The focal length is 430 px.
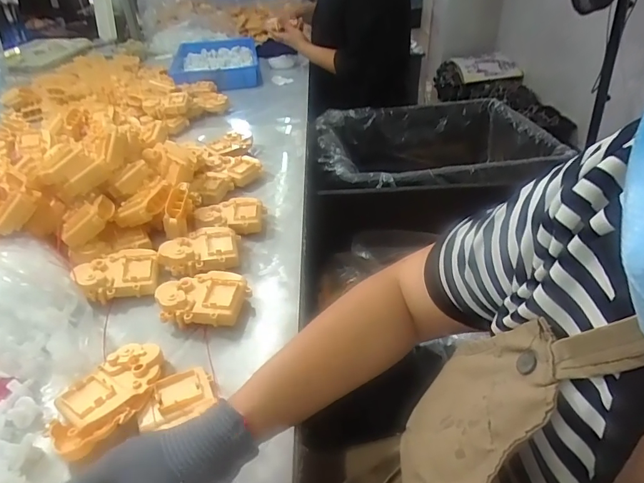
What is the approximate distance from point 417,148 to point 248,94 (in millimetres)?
552

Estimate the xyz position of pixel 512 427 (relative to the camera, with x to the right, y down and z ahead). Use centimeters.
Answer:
(10.3, 10.0, 23.3)

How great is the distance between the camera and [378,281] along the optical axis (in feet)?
1.29

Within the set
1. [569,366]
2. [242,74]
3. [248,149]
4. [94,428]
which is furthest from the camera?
[242,74]

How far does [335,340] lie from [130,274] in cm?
30.9

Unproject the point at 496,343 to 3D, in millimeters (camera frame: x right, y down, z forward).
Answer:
(114, 66, 283)

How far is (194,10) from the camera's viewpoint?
191.0 cm

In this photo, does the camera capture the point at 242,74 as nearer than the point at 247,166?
No

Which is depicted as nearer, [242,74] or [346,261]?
[346,261]

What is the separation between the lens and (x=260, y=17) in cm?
248.2

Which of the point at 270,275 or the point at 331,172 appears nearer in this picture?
the point at 270,275

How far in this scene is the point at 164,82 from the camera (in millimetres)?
1059

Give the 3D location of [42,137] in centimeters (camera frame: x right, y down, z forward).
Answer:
(-53.0, -19.8, 82.1)

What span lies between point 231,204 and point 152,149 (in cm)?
16.6

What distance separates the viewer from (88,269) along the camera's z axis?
52.7 centimetres

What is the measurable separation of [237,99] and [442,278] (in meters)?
1.09

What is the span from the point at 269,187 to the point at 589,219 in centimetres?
59.8

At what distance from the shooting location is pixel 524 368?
0.805ft

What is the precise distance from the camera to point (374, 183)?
95.7 cm

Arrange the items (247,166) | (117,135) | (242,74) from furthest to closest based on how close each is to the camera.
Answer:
(242,74), (247,166), (117,135)

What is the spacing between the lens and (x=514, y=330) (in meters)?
0.27

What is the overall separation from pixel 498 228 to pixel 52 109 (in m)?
1.21

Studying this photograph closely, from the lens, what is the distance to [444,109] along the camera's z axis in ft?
4.49
